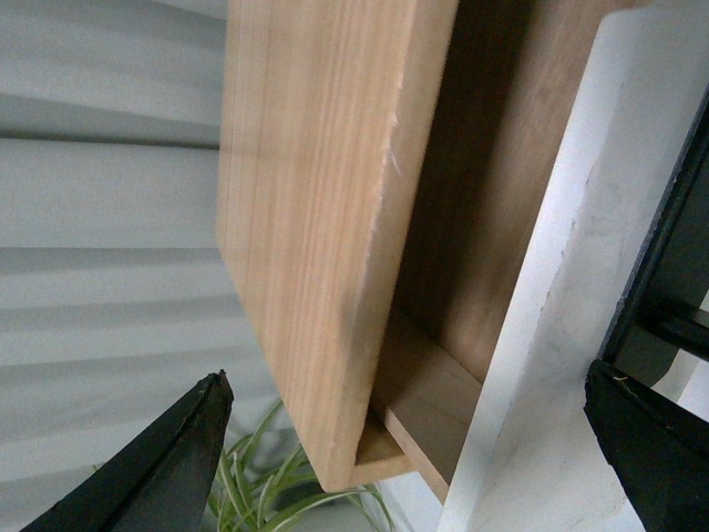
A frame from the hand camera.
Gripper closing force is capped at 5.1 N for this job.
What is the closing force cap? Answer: The closing force is capped at 5.1 N.
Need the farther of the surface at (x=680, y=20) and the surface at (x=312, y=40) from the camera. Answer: The surface at (x=312, y=40)
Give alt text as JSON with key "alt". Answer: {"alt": "Tilted close-up of a light wooden piece between two black gripper fingers, with a pale curtain and a green plant behind"}
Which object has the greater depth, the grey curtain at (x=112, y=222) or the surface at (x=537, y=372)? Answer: The grey curtain at (x=112, y=222)
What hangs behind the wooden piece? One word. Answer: Curtain
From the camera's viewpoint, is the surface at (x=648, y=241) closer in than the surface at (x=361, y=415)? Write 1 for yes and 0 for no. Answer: 1
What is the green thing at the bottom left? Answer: It is a plant with long, thin leaves.
